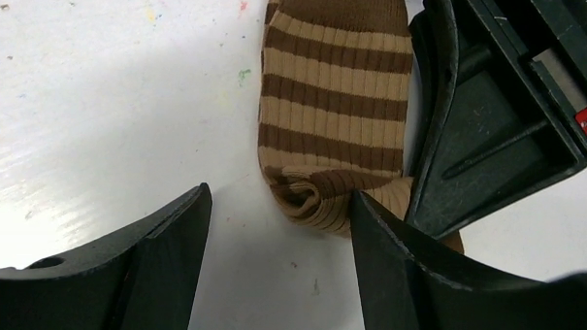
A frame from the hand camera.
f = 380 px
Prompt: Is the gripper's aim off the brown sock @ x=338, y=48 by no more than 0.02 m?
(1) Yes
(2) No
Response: (2) No

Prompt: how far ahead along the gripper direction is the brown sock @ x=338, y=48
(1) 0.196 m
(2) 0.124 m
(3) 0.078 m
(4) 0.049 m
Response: (3) 0.078 m

